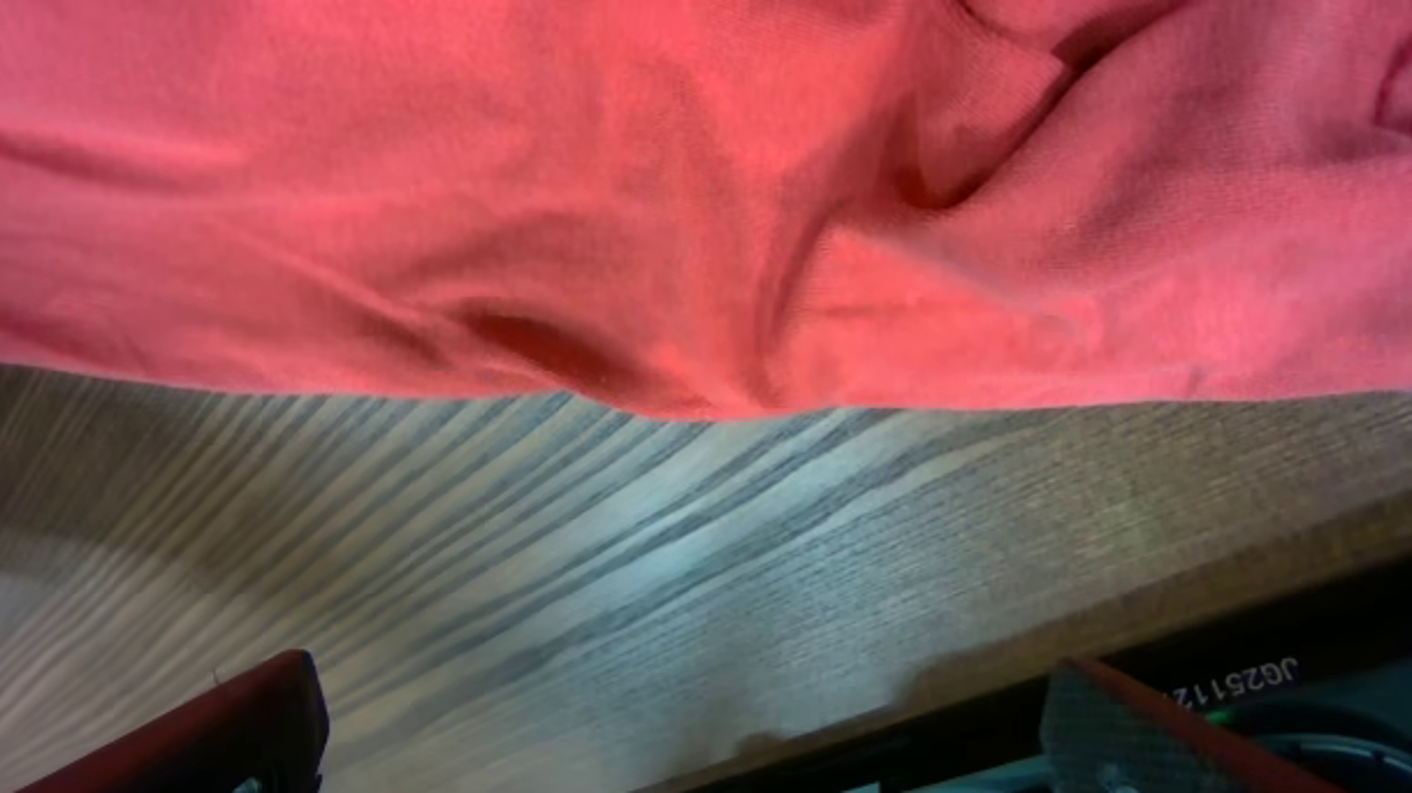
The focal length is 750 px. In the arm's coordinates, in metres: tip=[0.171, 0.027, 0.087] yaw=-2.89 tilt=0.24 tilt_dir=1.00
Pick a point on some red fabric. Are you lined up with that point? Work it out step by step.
Red fabric: at (685, 207)
Spot straight below the gripper: (776, 337)
Gap right in the image ≈ -0.022 m
Gap up in the image ≈ 0.027 m
Image right, in the arm's axes = (cos(yaw), sin(yaw)) = (cos(-2.89), sin(-2.89)) = (-0.969, -0.249)
Image up, in the arm's axes = (-sin(yaw), cos(yaw)) = (0.249, -0.969)
Move = gap right × image right + gap up × image up = -0.022 × (-0.969, -0.249) + 0.027 × (0.249, -0.969) = (0.028, -0.021) m
Target = tip + move = (0.171, 0.027) + (0.028, -0.021) = (0.199, 0.006) m
Distance to move = √(0.028² + (-0.021)²) = 0.035 m
Lined up (within 0.02 m)? 0.035 ≥ 0.02, so no
